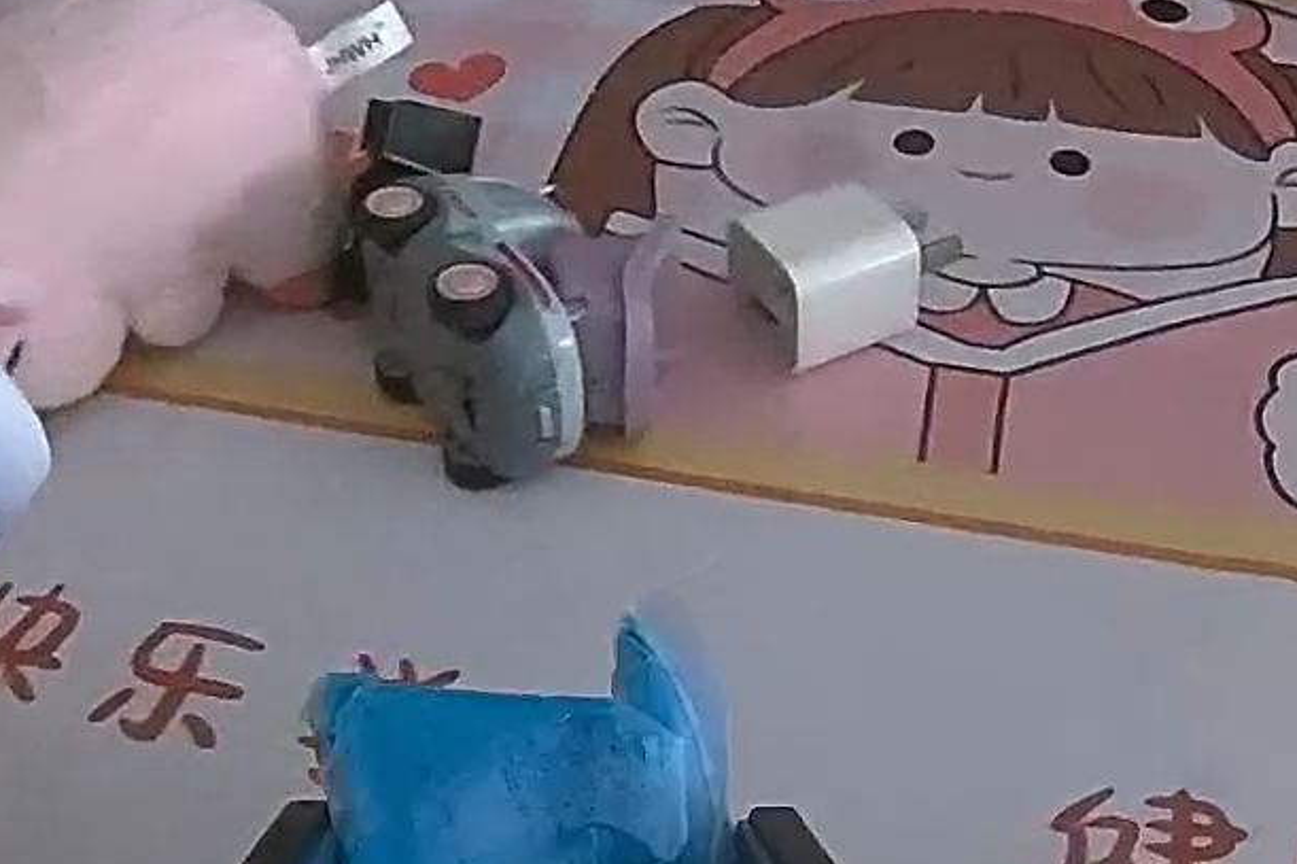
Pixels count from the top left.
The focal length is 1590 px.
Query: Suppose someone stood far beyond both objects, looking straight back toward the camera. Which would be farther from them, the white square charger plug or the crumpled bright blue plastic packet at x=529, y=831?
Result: The crumpled bright blue plastic packet
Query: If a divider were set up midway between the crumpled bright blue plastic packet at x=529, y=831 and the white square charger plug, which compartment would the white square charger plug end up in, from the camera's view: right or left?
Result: Right
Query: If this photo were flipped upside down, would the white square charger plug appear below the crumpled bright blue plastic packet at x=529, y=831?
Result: Yes
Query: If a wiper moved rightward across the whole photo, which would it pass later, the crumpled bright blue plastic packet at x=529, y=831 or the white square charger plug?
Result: The white square charger plug
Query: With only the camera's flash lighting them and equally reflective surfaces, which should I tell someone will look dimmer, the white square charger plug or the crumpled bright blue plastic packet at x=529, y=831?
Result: The white square charger plug
